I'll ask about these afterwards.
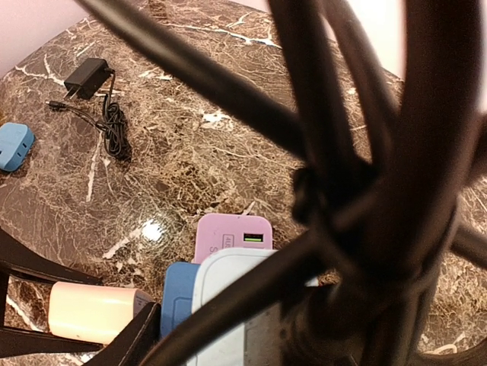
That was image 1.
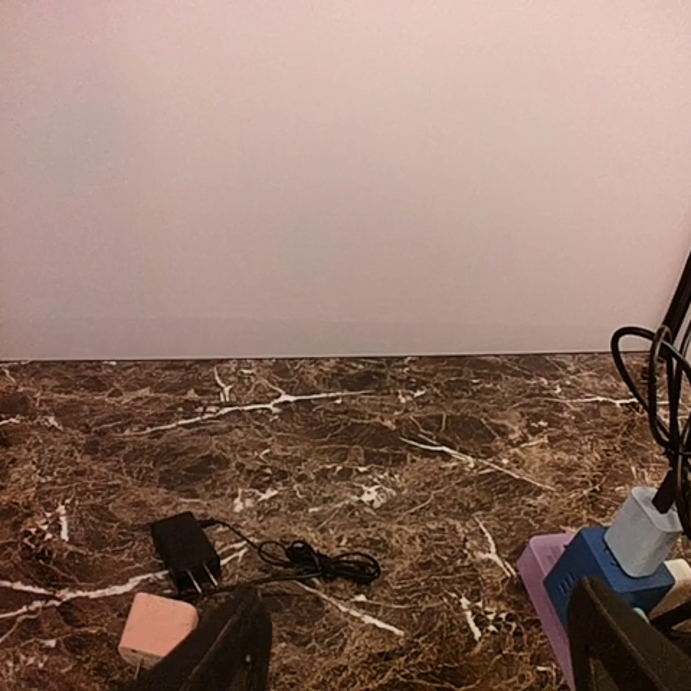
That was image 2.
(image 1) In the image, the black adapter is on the left.
